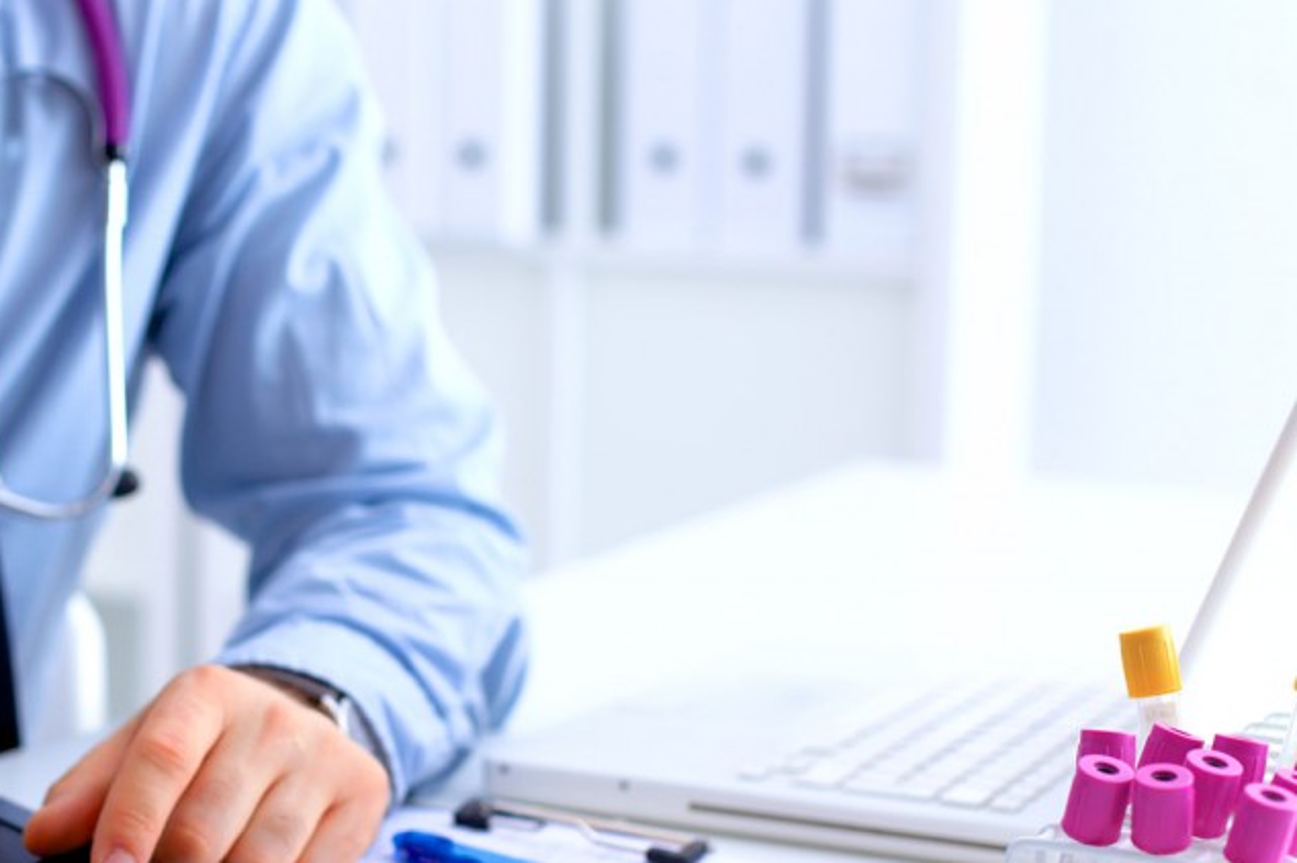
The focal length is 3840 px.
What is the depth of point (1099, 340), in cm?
326.6
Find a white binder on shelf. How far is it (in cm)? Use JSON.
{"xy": [872, 78], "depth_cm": 314.0}
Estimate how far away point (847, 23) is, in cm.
312.7
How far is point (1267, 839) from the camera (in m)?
1.205
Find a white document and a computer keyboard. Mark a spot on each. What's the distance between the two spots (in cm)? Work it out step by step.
White document: at (571, 849), depth ≈ 147.7 cm
Computer keyboard: at (958, 745), depth ≈ 160.2 cm
Offset in the image plane ≈ 17.6 cm
Depth offset = 160.2 − 147.7 = 12.5 cm
Straight-line distance = √(offset in the image plane² + depth offset²) = √(17.6² + 12.5²) = 21.6 cm
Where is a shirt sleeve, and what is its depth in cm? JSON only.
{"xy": [336, 399], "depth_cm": 174.1}
